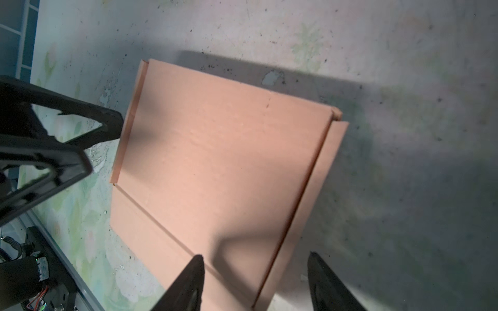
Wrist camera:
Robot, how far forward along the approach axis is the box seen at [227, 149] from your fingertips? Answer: 3.1 cm
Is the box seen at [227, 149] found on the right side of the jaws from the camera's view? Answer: no
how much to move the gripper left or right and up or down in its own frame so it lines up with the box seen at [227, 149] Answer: left: 1.3 cm; up: 4.9 cm
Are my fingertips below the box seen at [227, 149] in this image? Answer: yes
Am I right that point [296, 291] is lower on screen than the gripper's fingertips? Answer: yes
